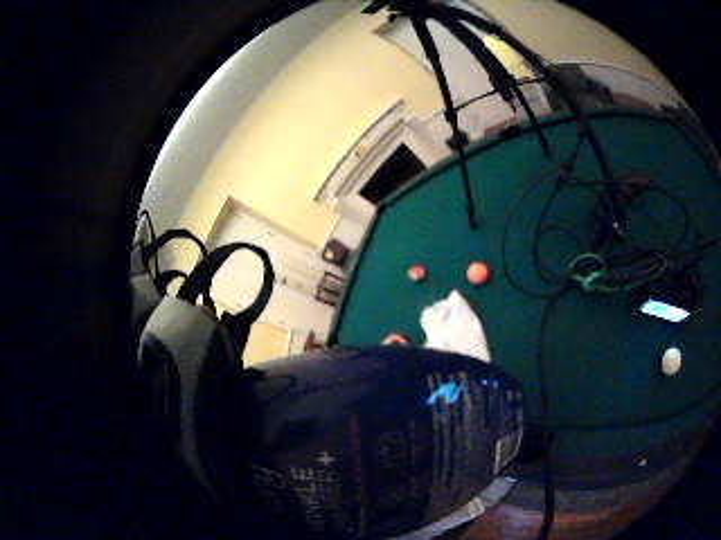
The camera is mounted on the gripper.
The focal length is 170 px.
Measured from the camera, the point at x=517, y=226 is 43.0 centimetres away.
Looking through the camera, the point at x=490, y=208 is about 53.3 centimetres away.
The Euclidean distance from the point at x=476, y=158 to the point at x=417, y=307 measures 77.2 centimetres.
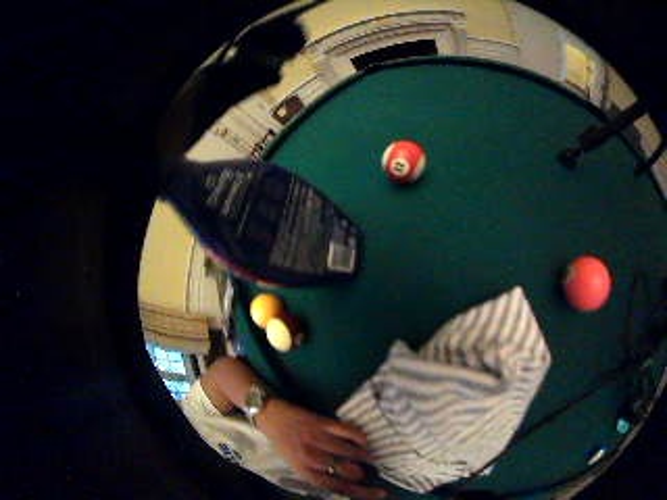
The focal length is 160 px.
Measured from the camera, the point at x=361, y=265 is 20.2 centimetres away.
Looking through the camera, the point at x=307, y=161 is about 35.6 centimetres away.
The Euclidean distance from the point at x=451, y=140 to the point at x=361, y=265 measures 24.4 centimetres.
